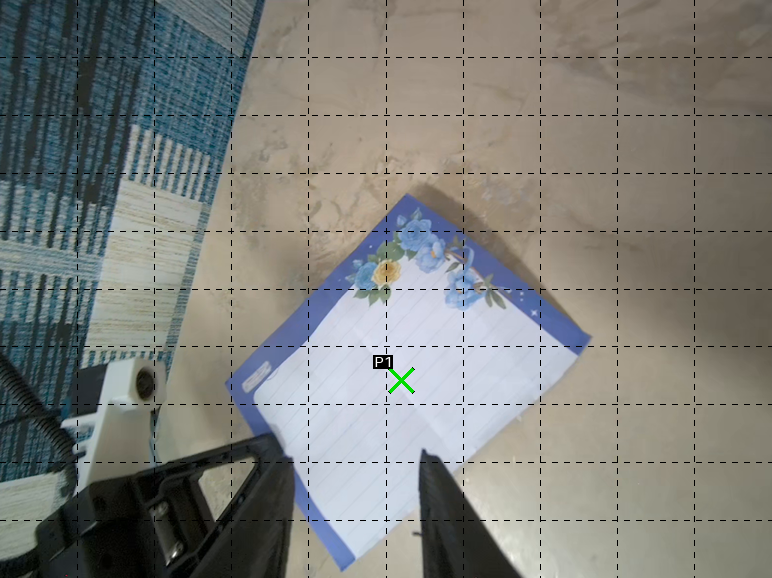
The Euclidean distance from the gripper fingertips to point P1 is 11.1 cm.
